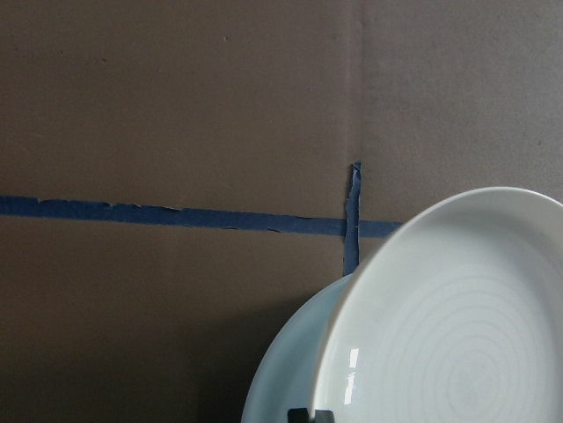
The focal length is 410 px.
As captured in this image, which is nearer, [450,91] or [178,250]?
[178,250]

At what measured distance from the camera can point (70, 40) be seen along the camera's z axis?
0.709 feet

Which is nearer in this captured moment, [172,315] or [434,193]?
[172,315]

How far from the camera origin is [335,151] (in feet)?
0.800

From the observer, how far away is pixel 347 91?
0.249 metres

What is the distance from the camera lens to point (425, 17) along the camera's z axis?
0.267m

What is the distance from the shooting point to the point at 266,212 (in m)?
0.231

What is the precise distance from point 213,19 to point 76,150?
0.342 feet

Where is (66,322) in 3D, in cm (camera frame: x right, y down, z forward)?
(-10.6, 5.1, 20.3)

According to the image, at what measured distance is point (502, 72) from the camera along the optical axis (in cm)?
27.7

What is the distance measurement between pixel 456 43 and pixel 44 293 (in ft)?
0.933

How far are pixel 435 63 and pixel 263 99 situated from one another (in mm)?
117

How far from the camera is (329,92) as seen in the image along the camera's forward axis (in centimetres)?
24.6

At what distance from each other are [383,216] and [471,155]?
0.244ft

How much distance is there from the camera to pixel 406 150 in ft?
0.836

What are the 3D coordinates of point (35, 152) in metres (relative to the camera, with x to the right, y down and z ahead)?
(-0.123, -0.033, 0.207)

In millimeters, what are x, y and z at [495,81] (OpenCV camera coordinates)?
(143, -91, 275)

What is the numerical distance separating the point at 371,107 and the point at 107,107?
15.0cm

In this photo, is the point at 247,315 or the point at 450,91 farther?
the point at 450,91

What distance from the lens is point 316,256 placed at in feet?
0.770
